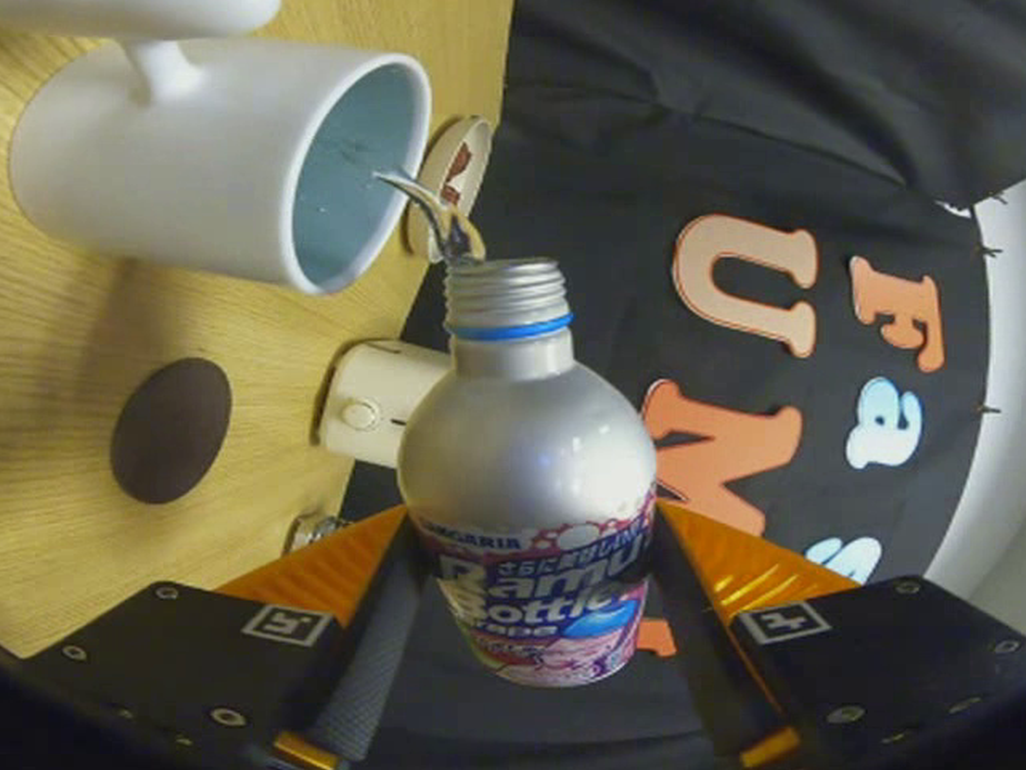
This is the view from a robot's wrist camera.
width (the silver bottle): 6 centimeters.
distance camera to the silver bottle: 10 centimeters.
